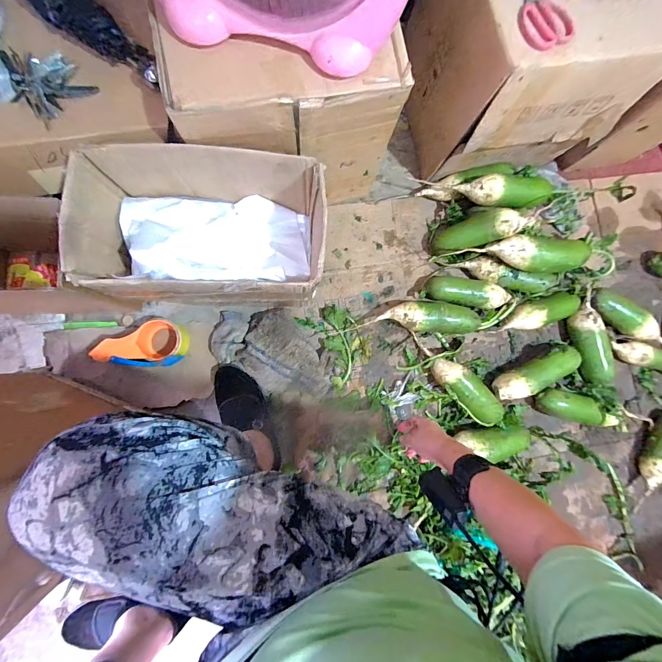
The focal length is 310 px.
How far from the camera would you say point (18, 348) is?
2.023 ft

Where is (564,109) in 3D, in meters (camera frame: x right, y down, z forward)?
(0.406, -0.386, 0.536)

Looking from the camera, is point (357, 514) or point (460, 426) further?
point (460, 426)

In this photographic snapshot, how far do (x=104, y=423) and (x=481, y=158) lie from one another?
805 mm

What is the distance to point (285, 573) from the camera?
29.0 centimetres

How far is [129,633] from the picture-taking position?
491 mm

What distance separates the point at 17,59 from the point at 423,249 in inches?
28.76

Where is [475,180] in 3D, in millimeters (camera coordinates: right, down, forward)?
(306, -319, 652)

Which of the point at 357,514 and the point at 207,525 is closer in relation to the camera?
the point at 207,525

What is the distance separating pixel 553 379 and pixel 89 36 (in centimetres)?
100.7

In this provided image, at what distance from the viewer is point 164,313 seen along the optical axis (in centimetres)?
65.6

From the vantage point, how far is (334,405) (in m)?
0.660

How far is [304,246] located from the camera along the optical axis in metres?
0.595

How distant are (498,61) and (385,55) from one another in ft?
0.598

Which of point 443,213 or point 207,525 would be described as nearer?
point 207,525

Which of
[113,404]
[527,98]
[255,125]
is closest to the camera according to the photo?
[255,125]

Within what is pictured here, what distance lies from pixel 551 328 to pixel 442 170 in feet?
1.472

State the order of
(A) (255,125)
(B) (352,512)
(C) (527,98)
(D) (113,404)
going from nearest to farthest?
(B) (352,512), (A) (255,125), (C) (527,98), (D) (113,404)

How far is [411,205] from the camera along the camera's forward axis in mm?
733

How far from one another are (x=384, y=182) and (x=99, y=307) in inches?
26.54

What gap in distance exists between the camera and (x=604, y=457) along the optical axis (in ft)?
2.342

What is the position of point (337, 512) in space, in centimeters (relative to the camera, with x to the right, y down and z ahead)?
(0.7, 20.9, 35.4)

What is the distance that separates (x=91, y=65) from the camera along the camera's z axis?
441 mm
